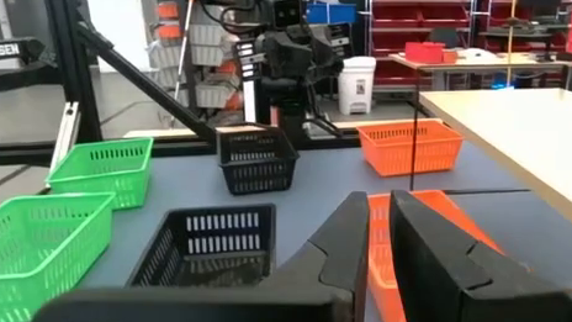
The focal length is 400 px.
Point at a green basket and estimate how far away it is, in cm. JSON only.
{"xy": [118, 158], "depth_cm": 59.1}
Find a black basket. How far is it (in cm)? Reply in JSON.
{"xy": [208, 251], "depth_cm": 39.4}
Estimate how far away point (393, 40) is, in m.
3.795
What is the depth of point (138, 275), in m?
0.297
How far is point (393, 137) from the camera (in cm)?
66.3
